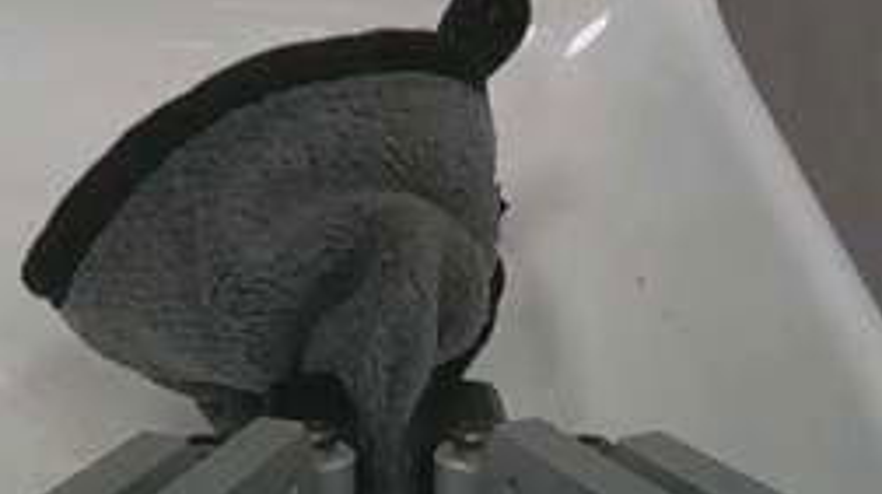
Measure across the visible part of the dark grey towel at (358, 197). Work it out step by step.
Actual size ≈ 5.2 cm
Endpoints: (182, 97), (499, 277)
Size in pixels = √((499 − 182)² + (277 − 97)²) = 365 px
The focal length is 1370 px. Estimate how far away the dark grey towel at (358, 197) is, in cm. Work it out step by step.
Depth = focal length × actual size ÷ size in pixels = 1370 × 5.2 ÷ 365 = 19.5 cm
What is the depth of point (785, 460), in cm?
24.7
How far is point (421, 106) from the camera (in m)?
0.199
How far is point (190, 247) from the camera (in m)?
0.193
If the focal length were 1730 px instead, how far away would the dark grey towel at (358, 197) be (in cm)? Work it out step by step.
Depth = focal length × actual size ÷ size in pixels = 1730 × 5.2 ÷ 365 = 24.6 cm
